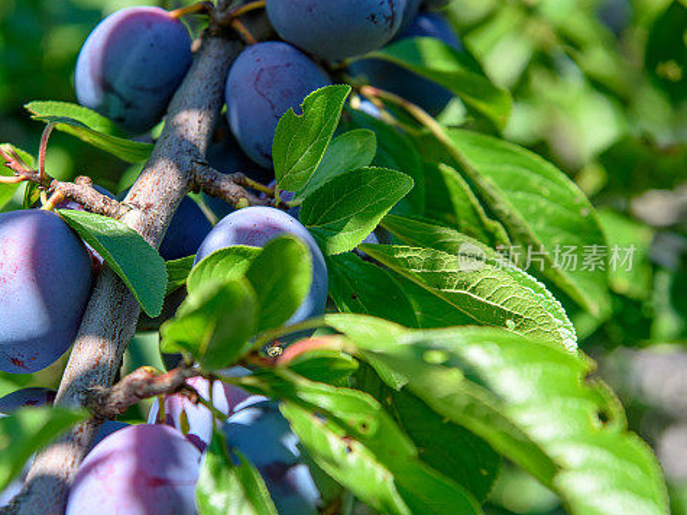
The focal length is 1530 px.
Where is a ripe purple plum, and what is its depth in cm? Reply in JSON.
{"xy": [20, 290], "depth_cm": 36.5}
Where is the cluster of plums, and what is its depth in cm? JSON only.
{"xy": [268, 80], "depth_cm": 41.8}
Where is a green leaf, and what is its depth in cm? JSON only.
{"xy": [538, 424], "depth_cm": 31.2}
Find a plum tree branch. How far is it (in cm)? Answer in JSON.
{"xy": [117, 298], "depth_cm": 36.9}
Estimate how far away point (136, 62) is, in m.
0.434
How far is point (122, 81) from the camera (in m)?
0.437
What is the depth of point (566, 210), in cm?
47.0
